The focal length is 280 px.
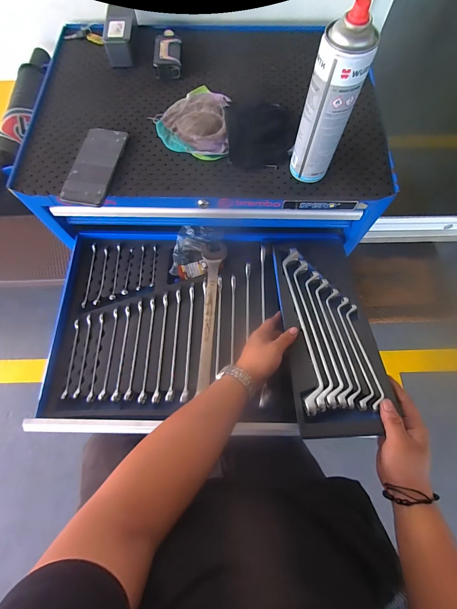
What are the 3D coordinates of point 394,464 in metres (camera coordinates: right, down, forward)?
(0.218, 0.209, 0.367)

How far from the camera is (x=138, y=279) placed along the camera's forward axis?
0.607 meters

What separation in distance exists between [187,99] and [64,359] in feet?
1.842

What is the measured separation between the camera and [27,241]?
1.290 metres

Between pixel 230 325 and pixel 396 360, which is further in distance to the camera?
pixel 396 360

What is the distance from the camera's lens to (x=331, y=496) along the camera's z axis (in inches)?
17.51

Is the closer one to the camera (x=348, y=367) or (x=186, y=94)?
(x=348, y=367)

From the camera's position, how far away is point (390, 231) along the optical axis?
149.4 centimetres

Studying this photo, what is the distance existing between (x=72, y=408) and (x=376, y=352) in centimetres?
54.5

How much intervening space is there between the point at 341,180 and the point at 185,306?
0.374 m

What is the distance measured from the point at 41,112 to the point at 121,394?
1.835 ft

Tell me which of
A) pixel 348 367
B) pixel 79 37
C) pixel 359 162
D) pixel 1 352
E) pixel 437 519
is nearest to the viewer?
pixel 437 519

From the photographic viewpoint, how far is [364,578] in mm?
366

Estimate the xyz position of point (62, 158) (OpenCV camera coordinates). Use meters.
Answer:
(-0.301, -0.265, 0.509)

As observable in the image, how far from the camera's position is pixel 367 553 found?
0.403m

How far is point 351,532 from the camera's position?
41.1 centimetres

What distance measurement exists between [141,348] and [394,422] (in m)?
0.440

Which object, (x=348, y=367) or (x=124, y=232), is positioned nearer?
(x=348, y=367)

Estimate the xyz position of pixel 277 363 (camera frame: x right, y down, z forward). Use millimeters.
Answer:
(78, 95, 452)

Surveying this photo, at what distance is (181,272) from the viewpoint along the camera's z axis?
61.5cm

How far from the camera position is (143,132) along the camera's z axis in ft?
1.727

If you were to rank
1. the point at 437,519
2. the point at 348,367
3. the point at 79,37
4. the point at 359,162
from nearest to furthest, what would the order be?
the point at 437,519 → the point at 348,367 → the point at 359,162 → the point at 79,37

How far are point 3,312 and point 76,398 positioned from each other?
1.350 m
